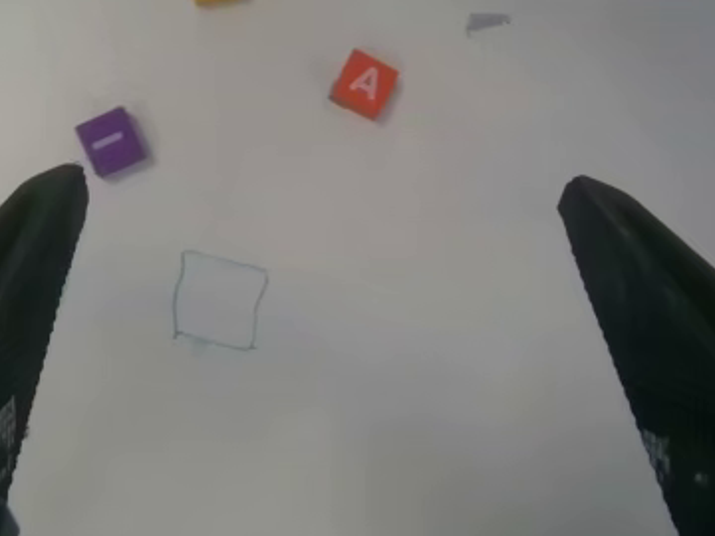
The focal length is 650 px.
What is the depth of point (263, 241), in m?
0.376
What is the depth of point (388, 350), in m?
0.376
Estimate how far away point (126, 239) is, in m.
0.371
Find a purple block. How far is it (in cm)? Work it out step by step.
Location: (108, 134)
Endpoints: (99, 115), (124, 167)
Apparent size = sqrt((124 - 99)**2 + (167 - 115)**2) = 58 px
True size ~ 3.2 cm
Distance = focal length * true size / apparent size = 650 * 3.2 / 58 = 35.9 cm
